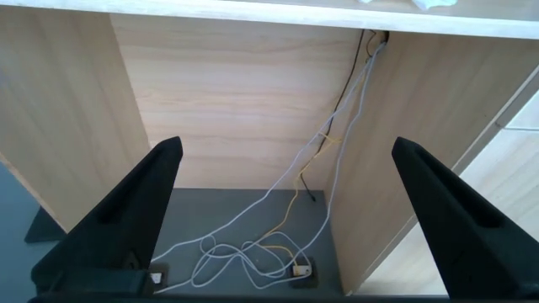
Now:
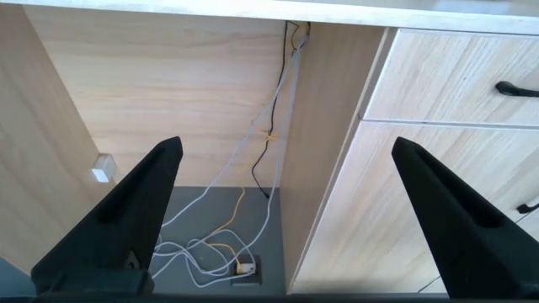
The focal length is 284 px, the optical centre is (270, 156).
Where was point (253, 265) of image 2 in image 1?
[308, 267]
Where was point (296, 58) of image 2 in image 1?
[371, 64]
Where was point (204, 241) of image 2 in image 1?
[258, 244]
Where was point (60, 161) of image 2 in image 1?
[128, 164]
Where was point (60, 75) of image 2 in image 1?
[129, 79]
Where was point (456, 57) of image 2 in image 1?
out of view
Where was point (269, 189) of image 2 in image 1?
[315, 192]
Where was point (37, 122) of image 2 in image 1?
[115, 126]
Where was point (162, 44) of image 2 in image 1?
[237, 49]
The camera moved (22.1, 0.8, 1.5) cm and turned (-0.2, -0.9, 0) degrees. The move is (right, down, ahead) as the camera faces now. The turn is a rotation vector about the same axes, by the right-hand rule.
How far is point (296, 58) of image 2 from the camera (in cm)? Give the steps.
Match in image 1: (371, 64)
Lens distortion: small
Without the rotation = (371, 64) rotated by (0.2, 0.9, 0) degrees = (376, 62)
Shift in x = 376 - 296 = 80 px
Pixels from centre = 376 - 270 = 106 px
Depth = (focal length × move right - pixels from centre × move ahead) / shift = (284 × 22.1 - 106 × 1.5) / 80 = (6276.4 - 159) / 80 = 6117.4 / 80 = 76.5 cm
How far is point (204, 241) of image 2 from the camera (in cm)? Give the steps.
Match in image 1: (258, 244)
Lens distortion: small
Without the rotation = (258, 244) rotated by (0.2, 0.9, 0) degrees = (262, 243)
Shift in x = 262 - 204 = 58 px
Pixels from centre = 262 - 270 = -8 px
Depth = (focal length × move right - pixels from centre × move ahead) / shift = (284 × 22.1 - (-8) × 1.5) / 58 = (6276.4 - (-12)) / 58 = 6288.4 / 58 = 108.4 cm
